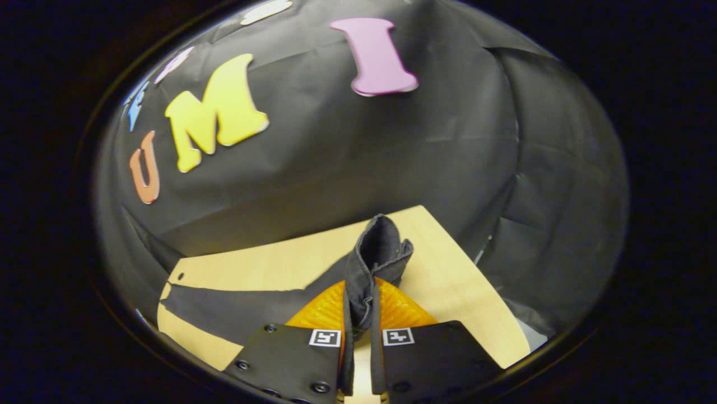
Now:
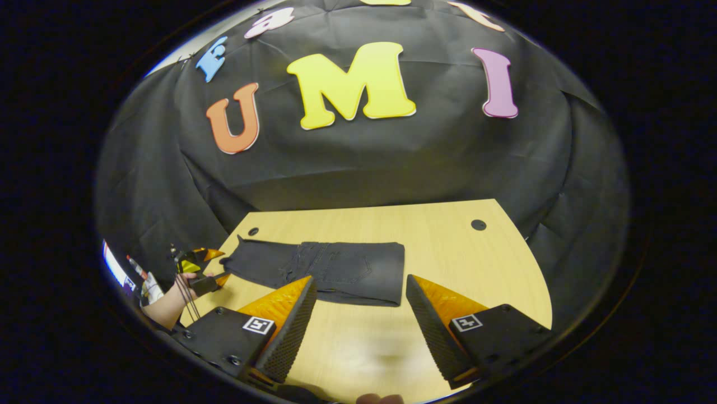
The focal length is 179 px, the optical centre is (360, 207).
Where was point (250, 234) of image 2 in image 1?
[178, 279]
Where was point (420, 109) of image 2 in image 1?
[273, 117]
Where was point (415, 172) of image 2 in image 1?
[292, 196]
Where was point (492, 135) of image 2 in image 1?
[387, 123]
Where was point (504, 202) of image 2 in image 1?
[437, 205]
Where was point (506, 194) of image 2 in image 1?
[439, 194]
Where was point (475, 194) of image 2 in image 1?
[393, 205]
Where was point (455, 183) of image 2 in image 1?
[353, 198]
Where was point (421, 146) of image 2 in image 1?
[284, 162]
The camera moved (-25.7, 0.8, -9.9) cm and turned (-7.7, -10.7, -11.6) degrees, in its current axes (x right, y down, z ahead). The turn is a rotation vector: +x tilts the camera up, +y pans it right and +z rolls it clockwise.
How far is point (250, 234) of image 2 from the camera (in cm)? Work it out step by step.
In image 1: (178, 279)
Lens distortion: too large to triangulate
Depth by eye ≈ 64.2 cm
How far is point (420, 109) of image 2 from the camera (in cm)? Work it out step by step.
In image 1: (273, 117)
Lens distortion: too large to triangulate
Depth by eye ≈ 41.7 cm
